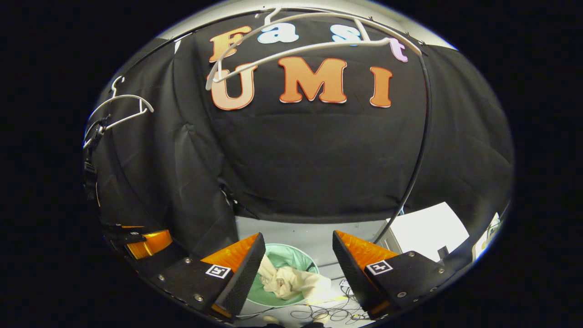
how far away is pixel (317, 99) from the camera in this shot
around 69.8 cm
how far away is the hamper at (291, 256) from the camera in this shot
around 56.5 cm
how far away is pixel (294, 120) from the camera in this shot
around 76.8 cm
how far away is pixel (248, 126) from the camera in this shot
around 80.2 cm
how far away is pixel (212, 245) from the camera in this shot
around 80.9 cm
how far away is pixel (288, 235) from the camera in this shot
around 111.1 cm
